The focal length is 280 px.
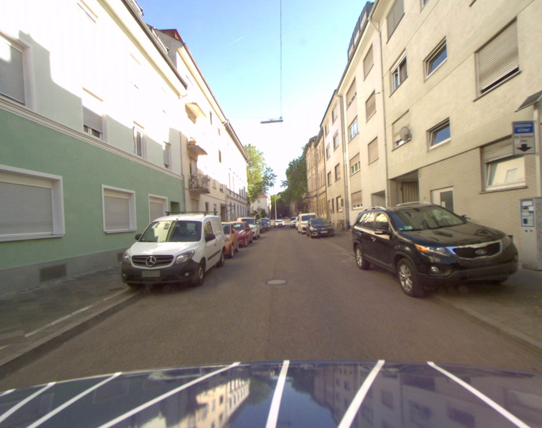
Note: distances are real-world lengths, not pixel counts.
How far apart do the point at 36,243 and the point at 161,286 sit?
12.2 ft

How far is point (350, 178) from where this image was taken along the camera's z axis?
23305mm

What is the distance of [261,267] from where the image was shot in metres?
9.54

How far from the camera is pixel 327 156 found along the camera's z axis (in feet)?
108

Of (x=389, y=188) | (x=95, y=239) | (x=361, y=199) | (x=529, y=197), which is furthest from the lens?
(x=361, y=199)

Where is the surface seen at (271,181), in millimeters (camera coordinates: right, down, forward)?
(427, -7203, 62743)

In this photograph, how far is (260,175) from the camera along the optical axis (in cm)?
6011

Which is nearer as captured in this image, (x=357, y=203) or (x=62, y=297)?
(x=62, y=297)

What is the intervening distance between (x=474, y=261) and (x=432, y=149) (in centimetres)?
801

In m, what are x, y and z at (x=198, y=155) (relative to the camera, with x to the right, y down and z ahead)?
(-5.25, -4.29, 21.07)

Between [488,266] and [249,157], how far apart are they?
48.0 meters

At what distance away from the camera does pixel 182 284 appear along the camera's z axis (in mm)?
6268

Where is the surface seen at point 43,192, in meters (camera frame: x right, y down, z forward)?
(-5.98, -0.55, 7.84)

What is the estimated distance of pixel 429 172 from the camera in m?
10.8

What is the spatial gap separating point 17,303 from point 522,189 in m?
12.0

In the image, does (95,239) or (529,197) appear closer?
(529,197)

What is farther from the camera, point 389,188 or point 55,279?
point 389,188

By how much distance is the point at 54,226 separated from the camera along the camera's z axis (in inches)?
314

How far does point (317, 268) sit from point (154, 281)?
4978mm

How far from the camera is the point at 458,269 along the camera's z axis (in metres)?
4.29

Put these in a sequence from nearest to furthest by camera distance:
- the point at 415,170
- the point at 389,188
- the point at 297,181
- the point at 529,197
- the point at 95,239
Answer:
the point at 529,197, the point at 95,239, the point at 415,170, the point at 389,188, the point at 297,181

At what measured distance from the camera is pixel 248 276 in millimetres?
8209

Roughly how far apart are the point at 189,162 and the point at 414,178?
14.2m
